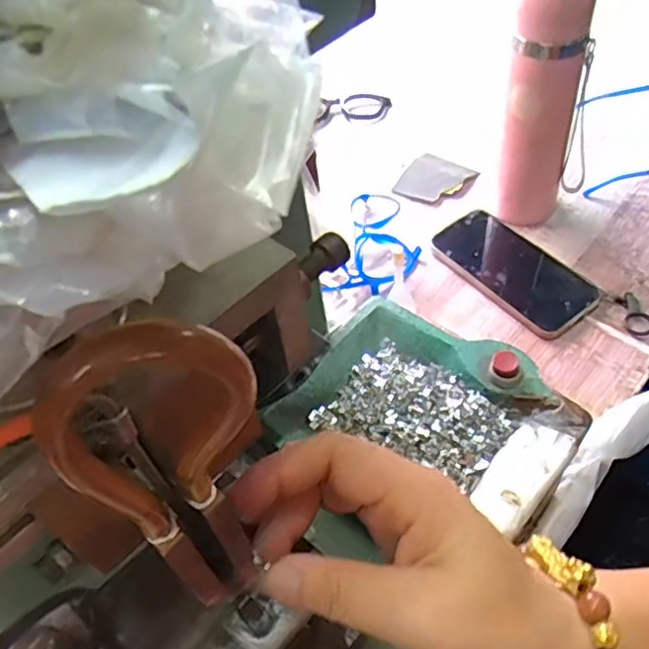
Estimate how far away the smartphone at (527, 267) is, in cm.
59.5
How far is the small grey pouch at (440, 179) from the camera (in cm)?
69.9
